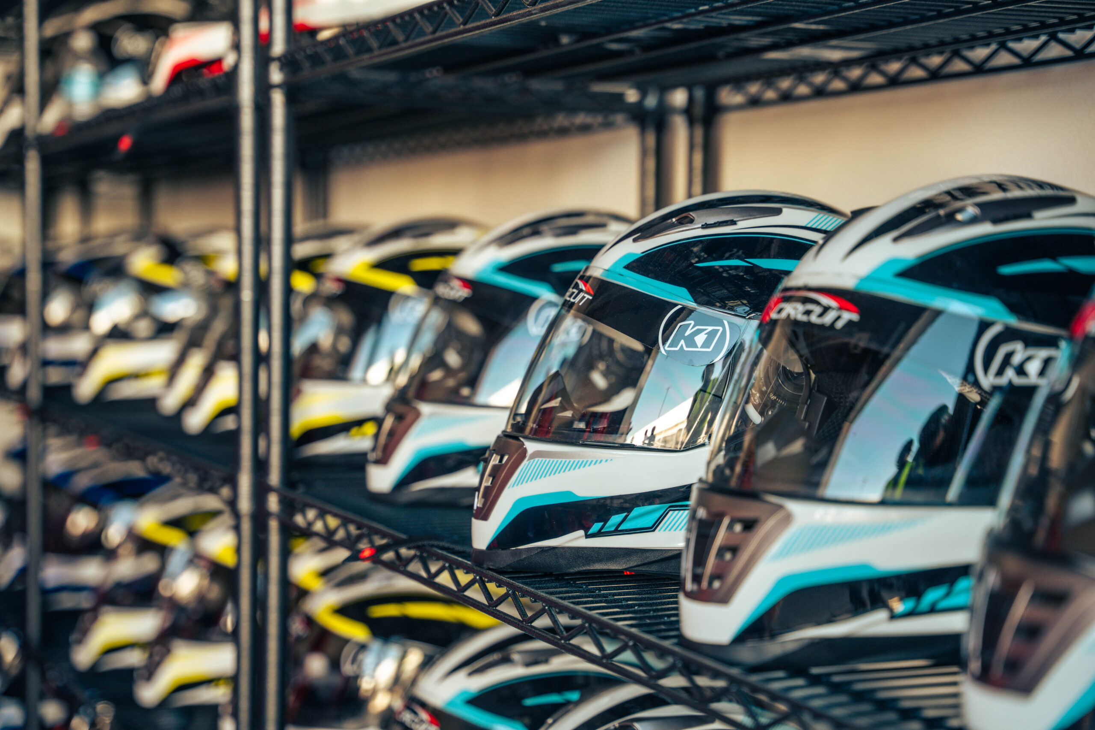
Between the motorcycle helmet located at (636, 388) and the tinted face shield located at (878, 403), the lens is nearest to the tinted face shield.
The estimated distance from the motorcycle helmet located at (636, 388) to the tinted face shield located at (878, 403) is 0.220 m.
